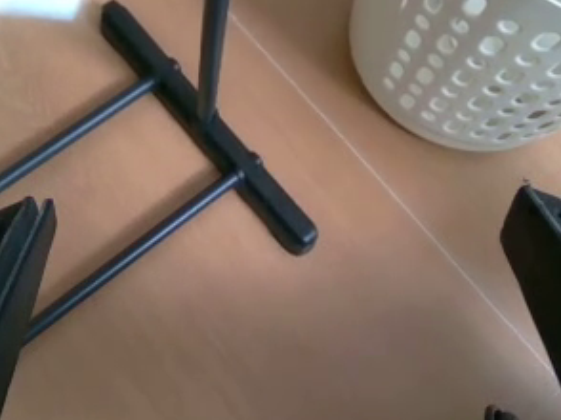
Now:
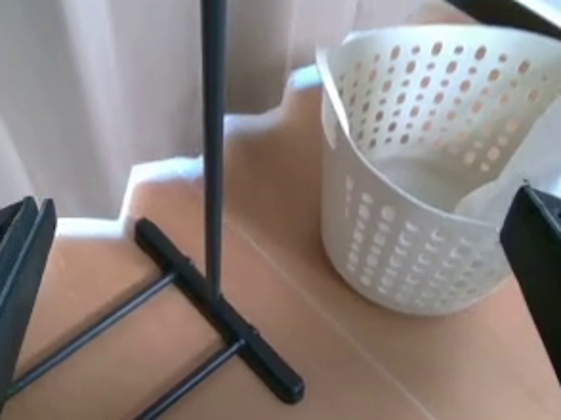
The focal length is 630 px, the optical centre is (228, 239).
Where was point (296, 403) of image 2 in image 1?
[305, 254]
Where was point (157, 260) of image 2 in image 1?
[131, 61]
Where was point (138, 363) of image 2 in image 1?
[105, 196]
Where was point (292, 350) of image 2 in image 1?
[303, 187]
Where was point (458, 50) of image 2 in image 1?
out of view
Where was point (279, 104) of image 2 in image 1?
out of view
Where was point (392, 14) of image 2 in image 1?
out of view
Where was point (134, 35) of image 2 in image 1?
out of view
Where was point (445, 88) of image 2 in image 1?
out of view
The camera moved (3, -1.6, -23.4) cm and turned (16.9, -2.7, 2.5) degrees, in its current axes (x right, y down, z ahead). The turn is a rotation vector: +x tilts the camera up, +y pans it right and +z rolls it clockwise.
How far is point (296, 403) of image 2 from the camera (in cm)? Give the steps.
Same point in image 1: (305, 254)
Lens distortion: small
Without the rotation = (305, 254) rotated by (-16.9, 2.7, -2.5) degrees = (345, 443)
Parallax in x = 345 - 296 = 49 px
Pixels from centre = 345 - 228 = 117 px
Depth = (focal length * move right - pixels from centre * move ahead) / parallax = (630 * 3 - 117 * (-23.4)) / 49 = (1890 - (-2737.8)) / 49 = 4627.8 / 49 = 94.4 cm
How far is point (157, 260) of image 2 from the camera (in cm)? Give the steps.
Same point in image 1: (131, 61)
Lens distortion: small
Without the rotation = (131, 61) rotated by (-16.9, 2.7, -2.5) degrees = (161, 255)
Parallax in y = 255 - 260 = -5 px, too small to triangulate
Estimated depth ≈ 107.7 cm
